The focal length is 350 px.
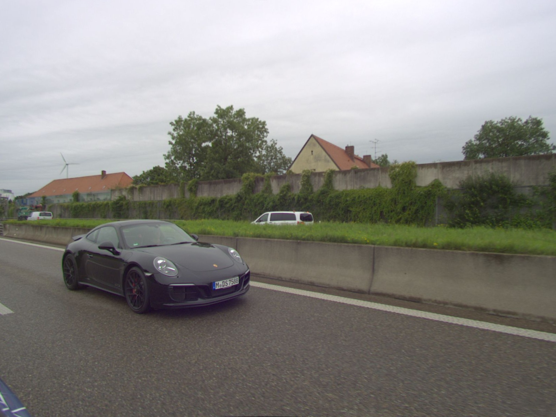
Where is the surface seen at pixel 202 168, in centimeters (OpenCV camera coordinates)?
(-1070, -544, 4843)

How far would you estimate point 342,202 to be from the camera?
33250mm

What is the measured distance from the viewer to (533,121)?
65.4 metres

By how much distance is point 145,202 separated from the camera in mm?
52254

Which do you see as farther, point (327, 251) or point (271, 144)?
point (271, 144)

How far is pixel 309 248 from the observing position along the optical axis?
23.1ft

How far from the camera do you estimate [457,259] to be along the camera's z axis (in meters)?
5.34

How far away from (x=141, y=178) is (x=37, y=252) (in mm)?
59045

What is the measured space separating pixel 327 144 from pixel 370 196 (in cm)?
1799

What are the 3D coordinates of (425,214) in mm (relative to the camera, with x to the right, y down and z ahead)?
(12376, 503, 29615)

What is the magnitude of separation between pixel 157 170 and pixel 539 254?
71.0 meters

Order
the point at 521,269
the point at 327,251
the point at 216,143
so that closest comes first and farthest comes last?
the point at 521,269
the point at 327,251
the point at 216,143

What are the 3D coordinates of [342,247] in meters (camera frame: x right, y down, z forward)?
(1.20, 0.71, 6.57)

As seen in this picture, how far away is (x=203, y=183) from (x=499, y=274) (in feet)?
142

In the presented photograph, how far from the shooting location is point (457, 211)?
1114 inches

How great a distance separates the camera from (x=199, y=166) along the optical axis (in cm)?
5318

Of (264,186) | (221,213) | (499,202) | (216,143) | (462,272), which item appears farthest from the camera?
(216,143)

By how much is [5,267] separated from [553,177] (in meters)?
31.0

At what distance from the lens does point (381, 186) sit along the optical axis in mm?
32495

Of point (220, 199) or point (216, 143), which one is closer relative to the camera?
point (220, 199)

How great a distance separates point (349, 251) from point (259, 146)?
4165 cm

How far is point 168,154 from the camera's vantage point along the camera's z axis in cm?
4895

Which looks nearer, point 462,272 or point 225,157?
point 462,272
